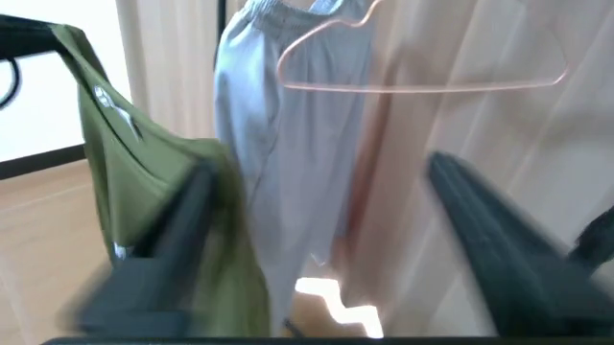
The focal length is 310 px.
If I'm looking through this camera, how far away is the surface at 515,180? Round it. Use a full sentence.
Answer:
From the lens, the surface at 515,180 is about 22 in away.
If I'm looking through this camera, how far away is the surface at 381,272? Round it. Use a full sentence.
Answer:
From the lens, the surface at 381,272 is about 32 in away.
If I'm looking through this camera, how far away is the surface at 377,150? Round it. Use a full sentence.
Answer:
From the lens, the surface at 377,150 is about 27 in away.
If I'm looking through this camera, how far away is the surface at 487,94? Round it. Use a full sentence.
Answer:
From the lens, the surface at 487,94 is about 20 in away.
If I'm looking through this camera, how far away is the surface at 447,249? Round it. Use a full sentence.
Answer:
From the lens, the surface at 447,249 is about 27 in away.
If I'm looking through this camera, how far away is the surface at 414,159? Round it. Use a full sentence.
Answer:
From the lens, the surface at 414,159 is about 25 in away.
